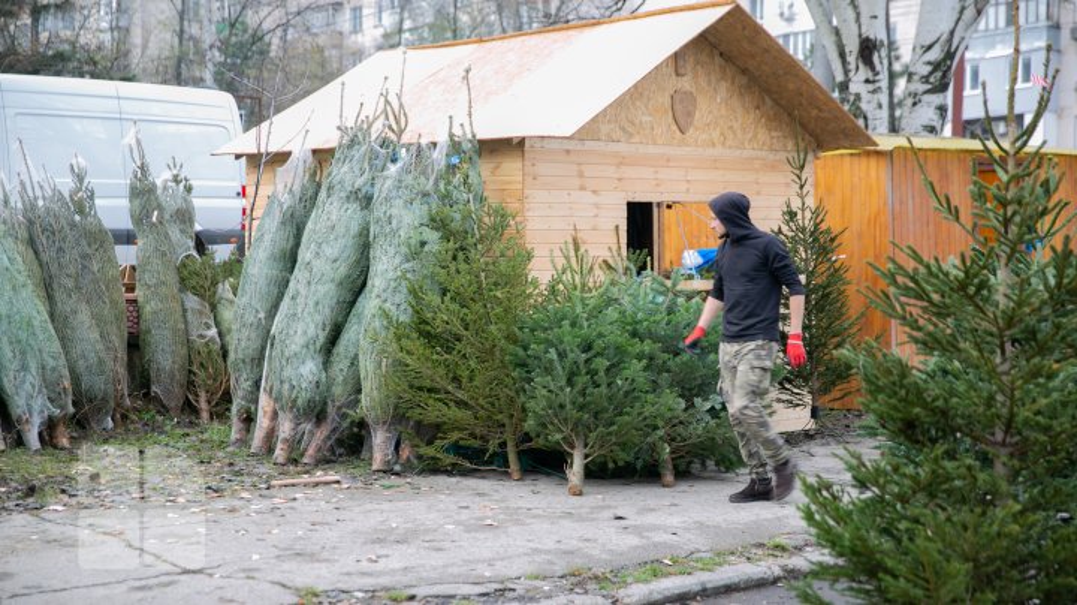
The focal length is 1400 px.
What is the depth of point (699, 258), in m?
10.293
